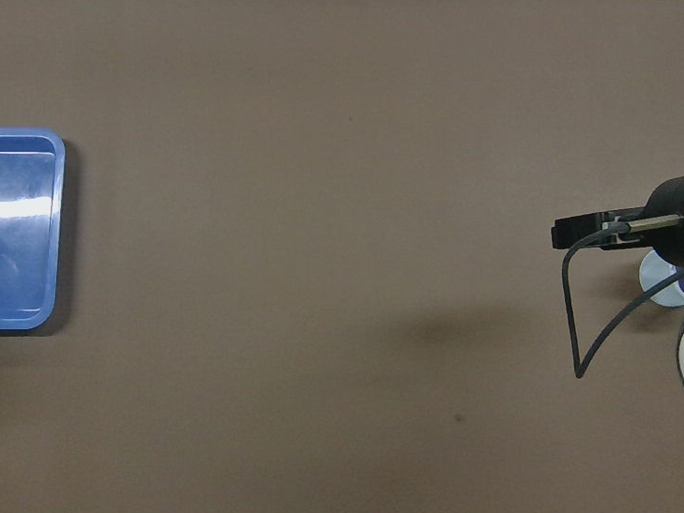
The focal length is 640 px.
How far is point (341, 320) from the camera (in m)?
0.865
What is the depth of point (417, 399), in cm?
85.3
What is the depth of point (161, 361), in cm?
85.4
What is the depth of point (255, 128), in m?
0.905
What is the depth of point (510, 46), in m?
0.930
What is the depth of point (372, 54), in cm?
92.7
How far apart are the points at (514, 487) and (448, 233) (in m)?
0.346
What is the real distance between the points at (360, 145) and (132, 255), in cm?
34.8
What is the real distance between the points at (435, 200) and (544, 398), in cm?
30.3
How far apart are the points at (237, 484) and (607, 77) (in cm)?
76.0
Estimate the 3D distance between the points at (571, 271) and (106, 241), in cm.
64.7
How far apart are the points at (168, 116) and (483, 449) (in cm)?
62.6
